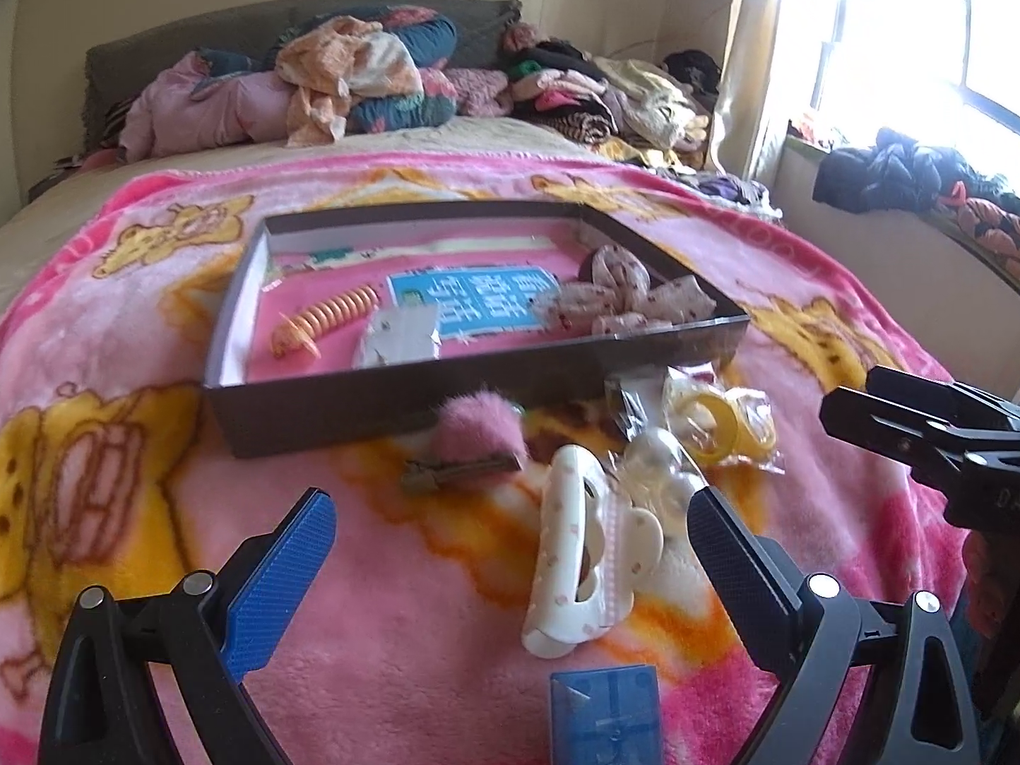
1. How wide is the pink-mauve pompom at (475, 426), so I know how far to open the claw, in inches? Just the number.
1.2
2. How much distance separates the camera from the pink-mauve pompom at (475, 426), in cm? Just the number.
15.6
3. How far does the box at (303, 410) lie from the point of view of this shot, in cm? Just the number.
16.1
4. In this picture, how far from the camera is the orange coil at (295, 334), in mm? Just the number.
212
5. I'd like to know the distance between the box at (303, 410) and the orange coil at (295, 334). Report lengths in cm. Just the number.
6.9
